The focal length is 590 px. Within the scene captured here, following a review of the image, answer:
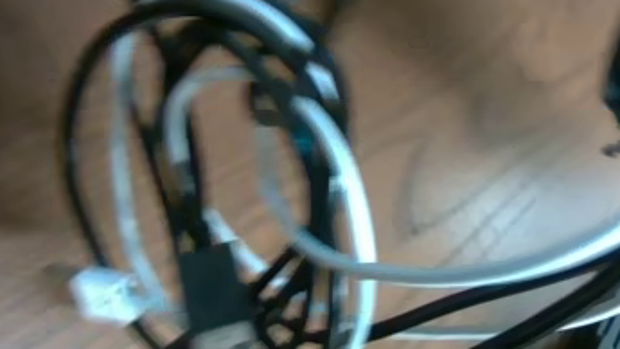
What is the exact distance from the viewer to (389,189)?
12.43 inches

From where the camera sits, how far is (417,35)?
0.348 m

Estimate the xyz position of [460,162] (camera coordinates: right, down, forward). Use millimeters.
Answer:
(95, -8, 360)

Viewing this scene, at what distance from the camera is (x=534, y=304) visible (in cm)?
40.0

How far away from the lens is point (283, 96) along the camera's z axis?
0.111 metres

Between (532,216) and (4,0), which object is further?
(532,216)

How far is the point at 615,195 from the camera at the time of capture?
1.686ft

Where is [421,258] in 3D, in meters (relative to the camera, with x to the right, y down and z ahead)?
(0.064, 0.048, 0.326)

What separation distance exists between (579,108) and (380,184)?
0.266m

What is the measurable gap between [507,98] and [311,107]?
1.083 ft

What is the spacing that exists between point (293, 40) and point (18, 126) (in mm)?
133

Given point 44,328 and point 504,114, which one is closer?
point 44,328

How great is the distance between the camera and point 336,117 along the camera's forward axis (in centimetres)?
11.2

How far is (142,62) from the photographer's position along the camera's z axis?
9.28 inches

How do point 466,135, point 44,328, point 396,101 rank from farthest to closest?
point 466,135 → point 396,101 → point 44,328

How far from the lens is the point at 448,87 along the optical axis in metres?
0.363

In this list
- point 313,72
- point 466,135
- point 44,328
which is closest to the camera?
point 313,72

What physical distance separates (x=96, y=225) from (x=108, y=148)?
0.092ft

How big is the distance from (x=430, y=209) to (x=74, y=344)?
0.202 metres

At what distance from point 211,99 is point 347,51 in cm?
8.7

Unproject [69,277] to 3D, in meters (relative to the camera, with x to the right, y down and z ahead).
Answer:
(-0.081, 0.036, 0.209)

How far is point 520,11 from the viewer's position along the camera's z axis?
1.415 feet
